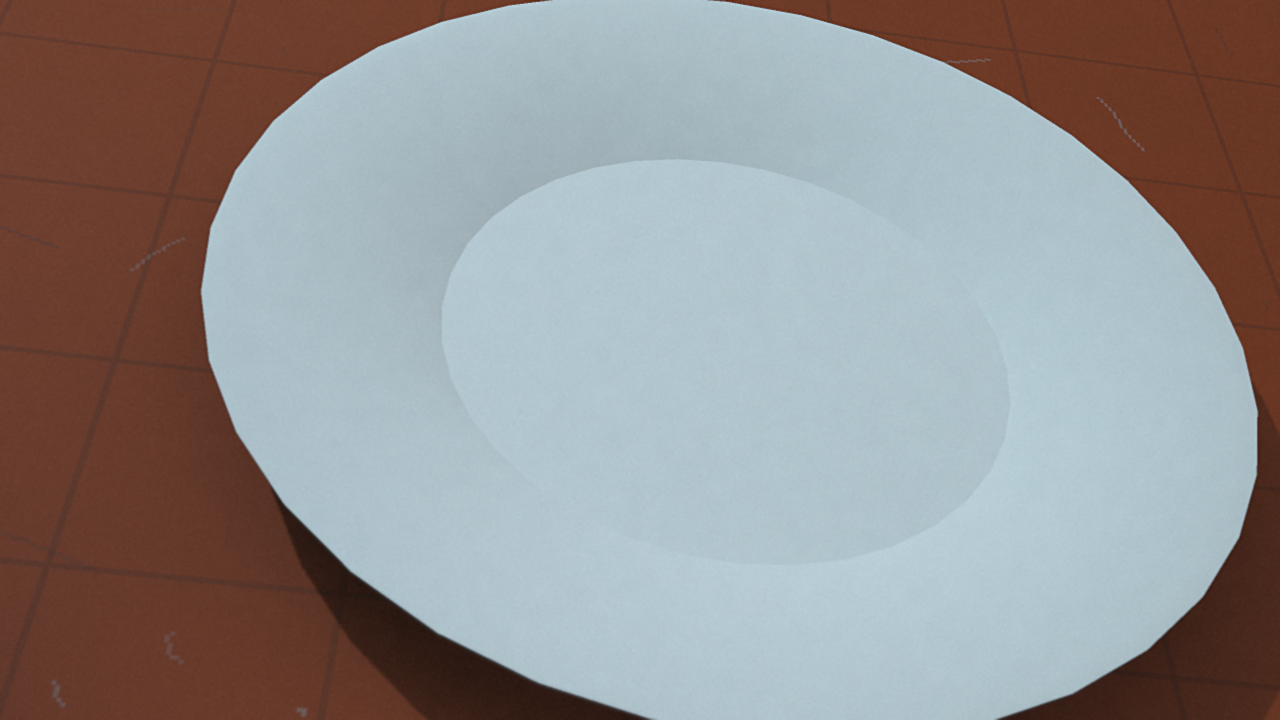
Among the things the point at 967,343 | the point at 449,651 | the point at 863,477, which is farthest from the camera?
the point at 967,343

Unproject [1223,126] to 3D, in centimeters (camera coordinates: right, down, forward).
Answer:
(11.8, -4.7, 34.7)

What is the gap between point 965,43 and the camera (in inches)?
13.98

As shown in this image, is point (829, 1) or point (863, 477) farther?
point (829, 1)

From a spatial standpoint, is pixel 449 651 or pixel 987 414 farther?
pixel 987 414

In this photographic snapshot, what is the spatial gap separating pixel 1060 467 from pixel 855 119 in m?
0.084

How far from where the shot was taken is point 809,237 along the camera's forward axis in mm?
296

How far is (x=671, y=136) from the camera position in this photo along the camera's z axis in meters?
0.307

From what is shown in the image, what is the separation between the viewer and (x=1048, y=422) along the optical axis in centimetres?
26.8

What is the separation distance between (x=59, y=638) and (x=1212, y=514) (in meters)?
0.160

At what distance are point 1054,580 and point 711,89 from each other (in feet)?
0.385

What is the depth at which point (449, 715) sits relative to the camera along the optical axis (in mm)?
222

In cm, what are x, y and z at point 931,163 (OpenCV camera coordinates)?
(5.2, -3.5, 30.6)

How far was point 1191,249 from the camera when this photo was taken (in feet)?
1.037

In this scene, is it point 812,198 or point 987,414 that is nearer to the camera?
point 987,414

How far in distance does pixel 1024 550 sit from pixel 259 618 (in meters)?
0.106

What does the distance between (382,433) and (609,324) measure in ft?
0.157

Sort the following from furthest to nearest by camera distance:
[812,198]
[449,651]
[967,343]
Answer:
1. [812,198]
2. [967,343]
3. [449,651]

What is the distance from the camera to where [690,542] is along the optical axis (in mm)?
243

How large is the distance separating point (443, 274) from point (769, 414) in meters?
0.057

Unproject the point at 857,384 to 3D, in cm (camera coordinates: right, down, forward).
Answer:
(3.4, 0.4, 27.1)

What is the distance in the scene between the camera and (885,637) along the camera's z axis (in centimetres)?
22.7

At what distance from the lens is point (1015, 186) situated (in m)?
0.302
